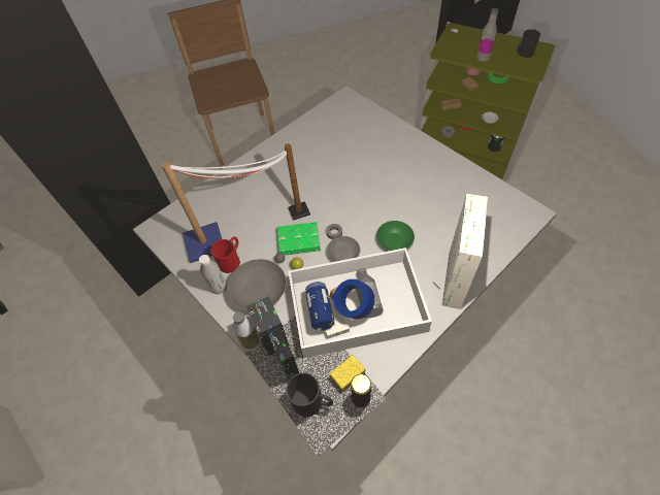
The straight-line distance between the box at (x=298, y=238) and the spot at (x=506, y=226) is 0.7 m.
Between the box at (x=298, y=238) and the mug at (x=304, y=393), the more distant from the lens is the box.
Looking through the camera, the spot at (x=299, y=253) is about 1.6 m away.
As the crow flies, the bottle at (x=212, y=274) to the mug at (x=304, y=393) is 0.4 m.
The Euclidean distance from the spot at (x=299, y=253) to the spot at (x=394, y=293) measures 0.3 m.
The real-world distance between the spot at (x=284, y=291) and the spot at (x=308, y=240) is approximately 0.2 m.
